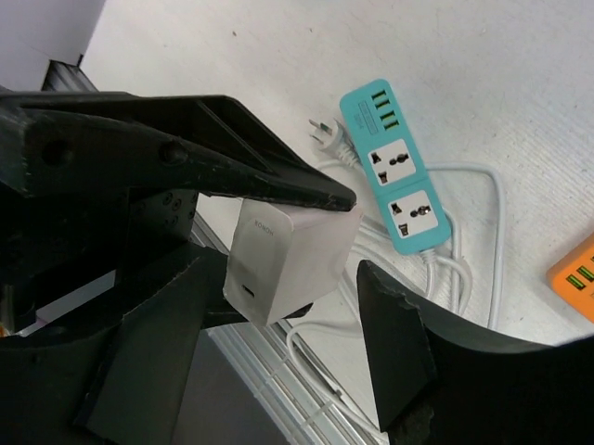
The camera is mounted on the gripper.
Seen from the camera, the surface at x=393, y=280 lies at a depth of 11.9 cm.
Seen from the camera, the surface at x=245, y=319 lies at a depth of 17.3 cm.
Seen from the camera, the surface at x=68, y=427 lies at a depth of 6.4 cm.
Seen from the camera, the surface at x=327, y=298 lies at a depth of 40.9 cm.
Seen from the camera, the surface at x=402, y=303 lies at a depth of 9.8 cm.
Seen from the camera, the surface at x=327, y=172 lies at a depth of 39.4 cm.
